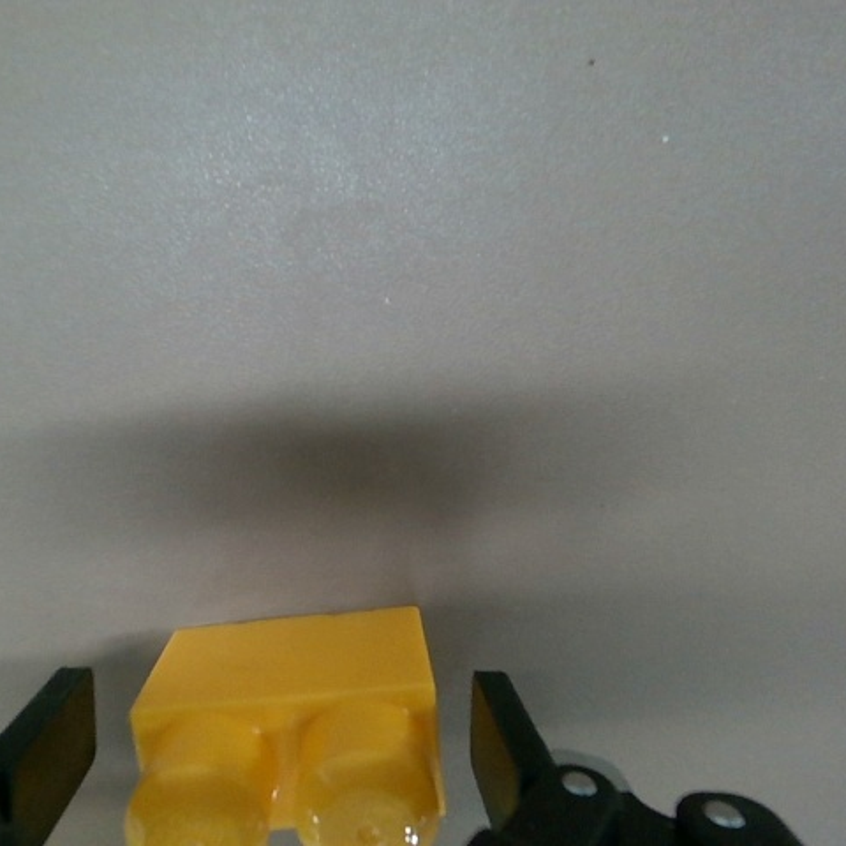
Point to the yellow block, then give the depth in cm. column 288, row 705, 13.4 cm
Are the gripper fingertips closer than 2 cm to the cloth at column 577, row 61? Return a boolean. This photo doesn't show any cloth.
